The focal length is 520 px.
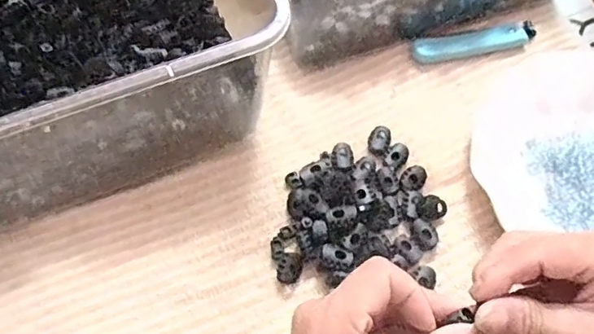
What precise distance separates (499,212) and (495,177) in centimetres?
2.7

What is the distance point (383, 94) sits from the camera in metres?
0.431

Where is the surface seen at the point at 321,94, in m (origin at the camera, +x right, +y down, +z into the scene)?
(0.021, -0.060, 0.430)

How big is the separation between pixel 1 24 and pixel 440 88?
0.352 m

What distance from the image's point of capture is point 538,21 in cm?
46.4

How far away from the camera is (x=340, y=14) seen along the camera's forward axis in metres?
0.406

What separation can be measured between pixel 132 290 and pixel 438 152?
248mm

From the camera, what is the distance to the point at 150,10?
0.418 metres

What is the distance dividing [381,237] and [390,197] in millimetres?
33

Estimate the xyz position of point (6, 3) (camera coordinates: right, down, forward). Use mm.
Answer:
(-227, -127, 405)

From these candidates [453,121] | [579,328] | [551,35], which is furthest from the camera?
[551,35]

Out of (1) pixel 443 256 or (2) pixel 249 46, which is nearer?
(2) pixel 249 46

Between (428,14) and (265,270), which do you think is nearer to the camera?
(265,270)

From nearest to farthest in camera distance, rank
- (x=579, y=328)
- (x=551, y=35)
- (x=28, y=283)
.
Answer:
(x=579, y=328) → (x=28, y=283) → (x=551, y=35)

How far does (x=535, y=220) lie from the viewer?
37.5 centimetres

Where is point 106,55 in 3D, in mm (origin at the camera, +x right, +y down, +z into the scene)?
(-152, -88, 412)

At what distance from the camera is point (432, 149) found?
0.403m

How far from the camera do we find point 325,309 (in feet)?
0.851

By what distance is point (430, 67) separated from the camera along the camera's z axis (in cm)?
44.2

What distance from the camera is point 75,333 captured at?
348 millimetres

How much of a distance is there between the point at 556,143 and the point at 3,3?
44.2 cm

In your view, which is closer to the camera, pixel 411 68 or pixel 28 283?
pixel 28 283

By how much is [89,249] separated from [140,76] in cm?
16.9
